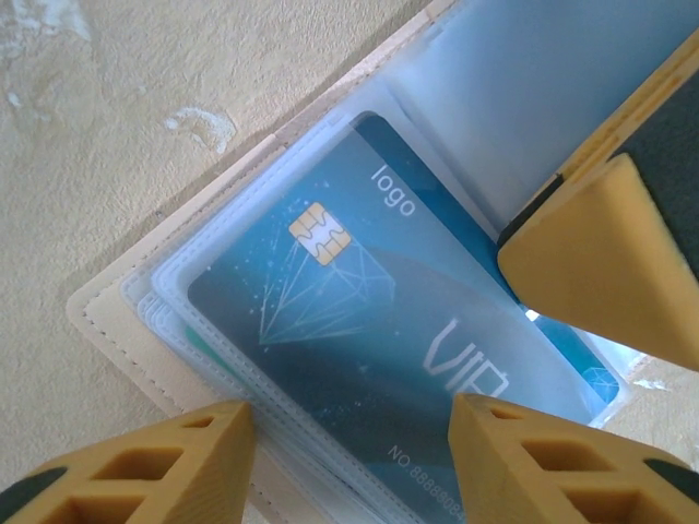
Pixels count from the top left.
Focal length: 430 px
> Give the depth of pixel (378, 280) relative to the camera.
9.6 centimeters
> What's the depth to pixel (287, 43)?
9.9 centimeters
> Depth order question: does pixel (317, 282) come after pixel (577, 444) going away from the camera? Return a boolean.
true
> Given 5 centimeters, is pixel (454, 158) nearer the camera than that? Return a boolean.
false
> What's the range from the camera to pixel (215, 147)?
9.8 centimeters
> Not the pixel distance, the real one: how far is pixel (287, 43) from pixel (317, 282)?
5.6 centimeters
